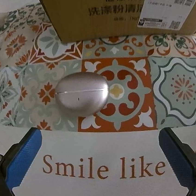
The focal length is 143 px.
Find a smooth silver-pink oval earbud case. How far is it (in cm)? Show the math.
Location: (82, 94)
Opposite edges: (55, 94), (108, 94)
Apparent size = 108 - 55 = 53 px
Real size ≈ 6.2 cm
Depth = focal length × real size / apparent size = 143 × 6.2 / 53 = 16.7 cm
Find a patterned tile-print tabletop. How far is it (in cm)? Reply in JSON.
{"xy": [178, 83], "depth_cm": 17.3}
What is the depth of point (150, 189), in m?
0.13
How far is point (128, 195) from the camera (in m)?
0.13
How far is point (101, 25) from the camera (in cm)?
18.5
